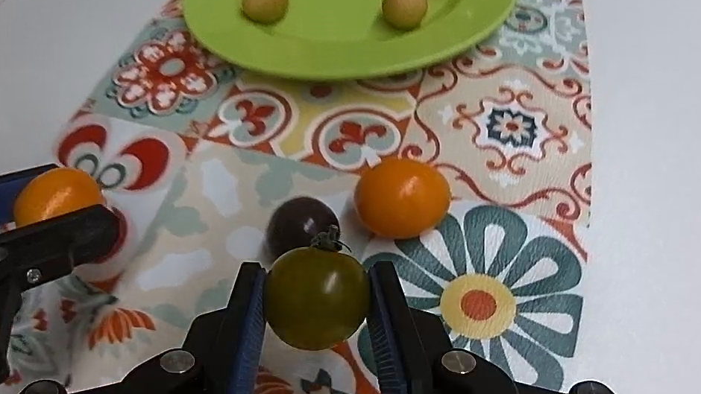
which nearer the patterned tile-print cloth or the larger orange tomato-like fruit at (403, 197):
larger orange tomato-like fruit
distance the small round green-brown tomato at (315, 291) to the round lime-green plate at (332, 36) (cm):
18.1
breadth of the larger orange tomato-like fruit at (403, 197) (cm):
3.7
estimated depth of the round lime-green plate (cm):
25.7
